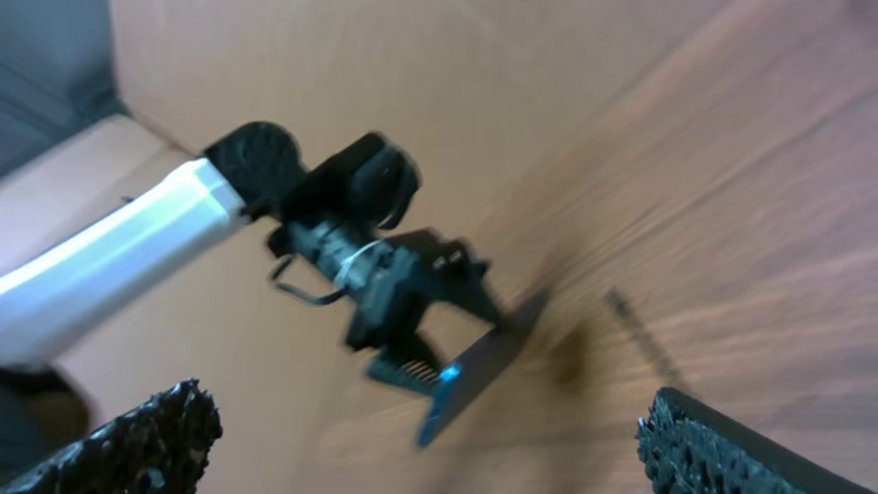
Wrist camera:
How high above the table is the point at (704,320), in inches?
Its height is 0.0 inches.
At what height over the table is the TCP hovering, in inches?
The tips are 7.6 inches up.
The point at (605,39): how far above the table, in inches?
Its height is 2.1 inches.
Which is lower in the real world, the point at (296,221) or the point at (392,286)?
The point at (392,286) is lower.
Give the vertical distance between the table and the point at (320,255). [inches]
It's 8.7 inches up.
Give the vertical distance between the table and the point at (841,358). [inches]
It's 0.0 inches up.
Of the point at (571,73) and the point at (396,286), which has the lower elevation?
The point at (571,73) is lower.
